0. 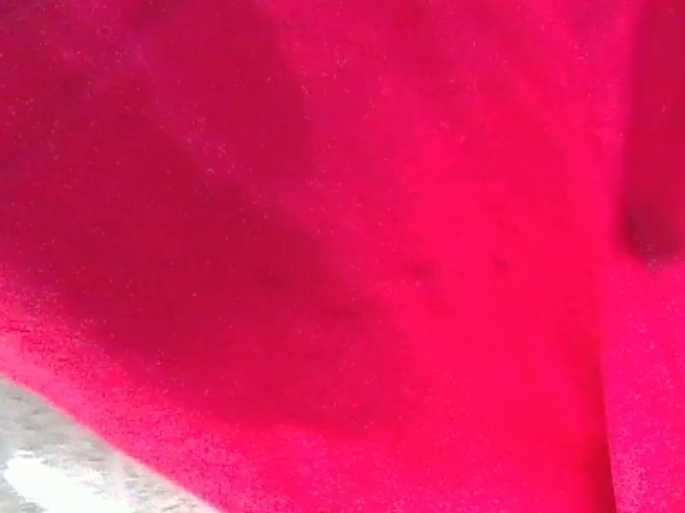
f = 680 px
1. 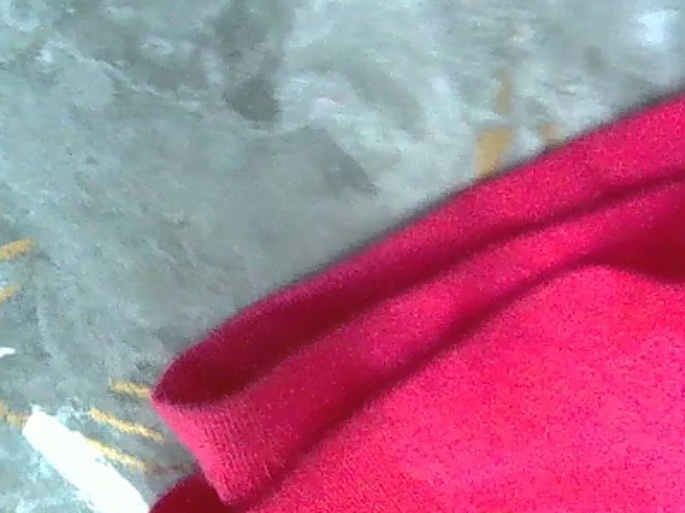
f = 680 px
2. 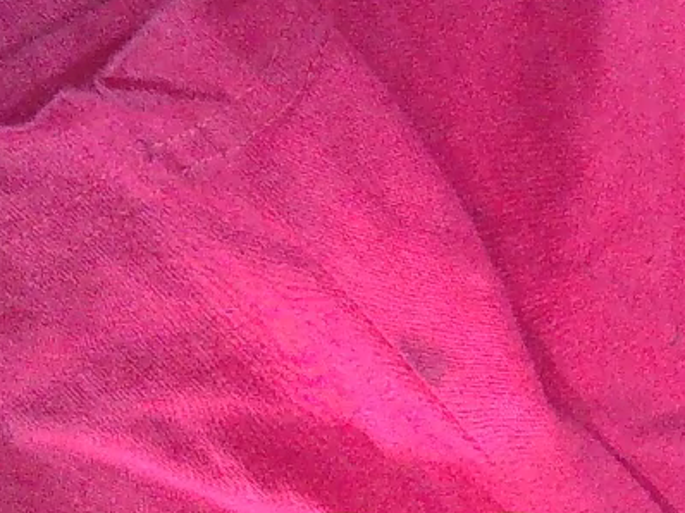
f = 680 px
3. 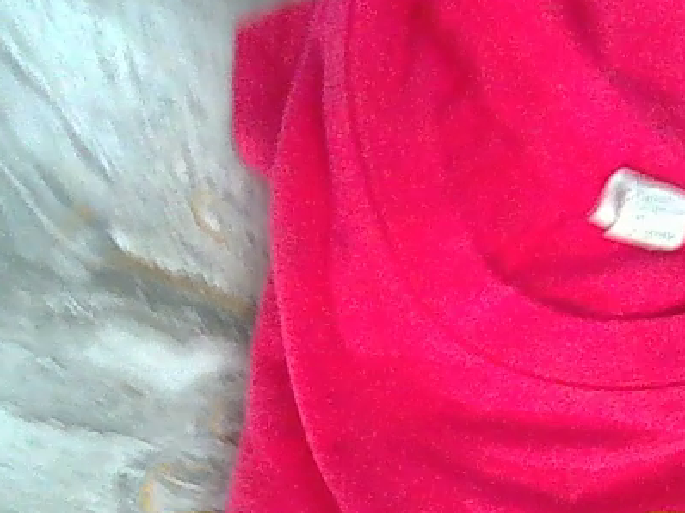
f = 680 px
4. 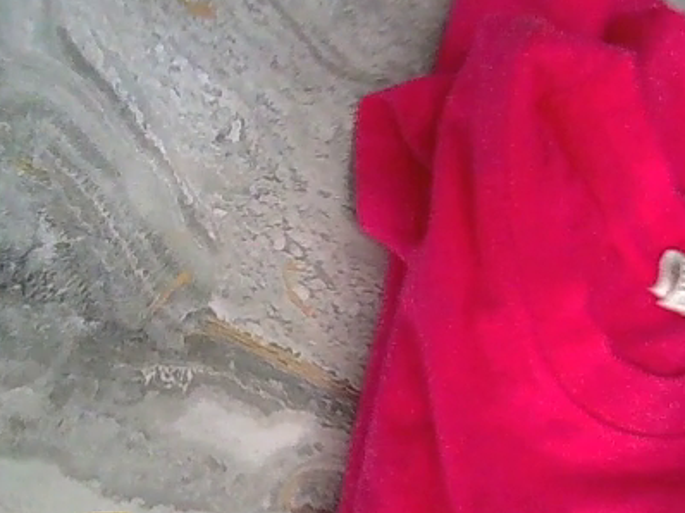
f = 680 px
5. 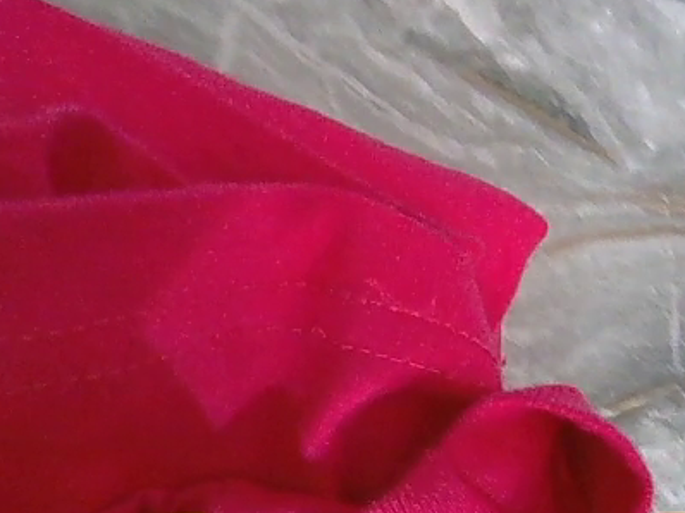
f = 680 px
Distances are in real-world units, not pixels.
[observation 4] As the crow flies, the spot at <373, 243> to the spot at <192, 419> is 0.07 m.
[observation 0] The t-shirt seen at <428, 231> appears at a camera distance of 0.13 m.
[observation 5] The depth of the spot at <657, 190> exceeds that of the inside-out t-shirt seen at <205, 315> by 0.08 m.
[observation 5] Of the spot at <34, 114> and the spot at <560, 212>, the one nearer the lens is the spot at <34, 114>.
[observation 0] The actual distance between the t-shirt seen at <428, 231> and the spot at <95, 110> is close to 0.06 m.
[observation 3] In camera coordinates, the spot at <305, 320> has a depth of 0.17 m.
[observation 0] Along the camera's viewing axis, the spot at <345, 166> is 0.12 m out.
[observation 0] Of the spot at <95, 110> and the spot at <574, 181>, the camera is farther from the spot at <574, 181>.
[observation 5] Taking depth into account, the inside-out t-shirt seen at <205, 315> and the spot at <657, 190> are 0.14 m apart.
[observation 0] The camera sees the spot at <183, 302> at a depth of 0.12 m.
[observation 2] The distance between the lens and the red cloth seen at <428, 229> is 0.14 m.
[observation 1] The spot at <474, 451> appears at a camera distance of 0.12 m.
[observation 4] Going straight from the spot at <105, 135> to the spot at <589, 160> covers 0.13 m.
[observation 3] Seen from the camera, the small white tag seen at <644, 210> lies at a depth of 0.19 m.
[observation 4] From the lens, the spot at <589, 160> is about 0.19 m away.
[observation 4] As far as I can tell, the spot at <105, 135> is 0.16 m from the camera.
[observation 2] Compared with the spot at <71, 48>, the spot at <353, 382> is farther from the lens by 0.03 m.
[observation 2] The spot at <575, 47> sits 0.16 m from the camera.
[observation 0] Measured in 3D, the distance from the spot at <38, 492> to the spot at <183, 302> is 0.05 m.
